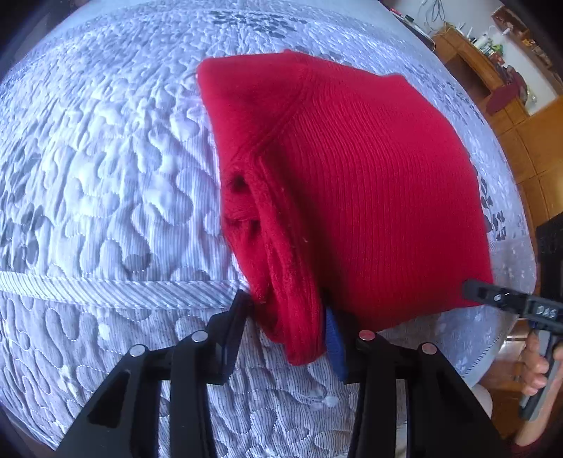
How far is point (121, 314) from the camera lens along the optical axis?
3.70 inches

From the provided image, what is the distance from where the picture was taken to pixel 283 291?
0.313 ft

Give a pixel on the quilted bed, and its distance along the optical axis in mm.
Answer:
(105,176), 109 mm

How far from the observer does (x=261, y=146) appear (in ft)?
0.31

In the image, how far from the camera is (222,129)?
9.9 centimetres

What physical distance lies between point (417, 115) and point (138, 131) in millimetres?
240

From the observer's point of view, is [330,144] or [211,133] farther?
[211,133]

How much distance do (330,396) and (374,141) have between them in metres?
0.17

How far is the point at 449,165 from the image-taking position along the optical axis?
127mm

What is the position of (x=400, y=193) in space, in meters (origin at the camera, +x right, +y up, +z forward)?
(0.073, 0.028, 0.116)

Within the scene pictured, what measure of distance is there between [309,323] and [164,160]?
0.441 feet

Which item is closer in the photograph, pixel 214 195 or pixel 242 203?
pixel 242 203

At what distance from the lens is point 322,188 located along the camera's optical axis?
4.20 inches

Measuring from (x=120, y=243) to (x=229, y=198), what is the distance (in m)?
0.07

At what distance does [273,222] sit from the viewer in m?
0.09

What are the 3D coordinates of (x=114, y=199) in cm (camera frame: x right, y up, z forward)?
(-10.8, 2.7, 10.8)

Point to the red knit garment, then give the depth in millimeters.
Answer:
(352, 197), 110 millimeters

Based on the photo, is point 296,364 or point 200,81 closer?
point 296,364

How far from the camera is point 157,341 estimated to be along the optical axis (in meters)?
0.10
